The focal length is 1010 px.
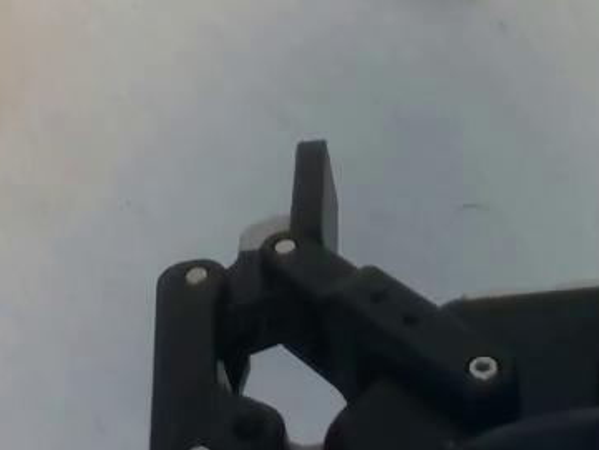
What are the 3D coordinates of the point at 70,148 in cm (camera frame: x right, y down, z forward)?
(-9.4, -3.1, 43.4)

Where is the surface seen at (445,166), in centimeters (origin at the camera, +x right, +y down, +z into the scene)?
(6.4, -2.6, 44.1)

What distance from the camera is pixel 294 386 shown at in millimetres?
524

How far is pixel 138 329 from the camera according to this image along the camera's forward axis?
497 mm

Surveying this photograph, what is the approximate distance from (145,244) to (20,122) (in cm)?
7.7

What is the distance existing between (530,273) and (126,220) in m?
0.19

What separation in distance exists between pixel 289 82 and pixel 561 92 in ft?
0.37

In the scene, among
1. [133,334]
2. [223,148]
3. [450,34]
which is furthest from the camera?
[133,334]

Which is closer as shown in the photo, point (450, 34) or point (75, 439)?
point (450, 34)

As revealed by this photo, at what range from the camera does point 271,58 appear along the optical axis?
1.342 ft

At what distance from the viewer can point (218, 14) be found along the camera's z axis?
1.303 ft

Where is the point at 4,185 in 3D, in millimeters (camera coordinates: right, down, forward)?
(-124, -16, 445)

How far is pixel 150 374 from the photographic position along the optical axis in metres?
0.52

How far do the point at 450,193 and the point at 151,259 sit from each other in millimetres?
140

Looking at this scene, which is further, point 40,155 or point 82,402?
point 82,402

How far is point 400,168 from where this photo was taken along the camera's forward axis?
441 mm

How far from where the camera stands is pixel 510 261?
476 mm

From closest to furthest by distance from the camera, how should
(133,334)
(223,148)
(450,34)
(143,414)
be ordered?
(450,34) → (223,148) → (133,334) → (143,414)

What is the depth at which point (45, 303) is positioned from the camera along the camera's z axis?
1.594 ft

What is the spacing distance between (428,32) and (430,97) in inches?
1.16

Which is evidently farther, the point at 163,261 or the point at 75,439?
the point at 75,439

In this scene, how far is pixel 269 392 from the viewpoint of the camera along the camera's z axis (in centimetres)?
52.6

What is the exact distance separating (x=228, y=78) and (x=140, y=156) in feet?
0.18
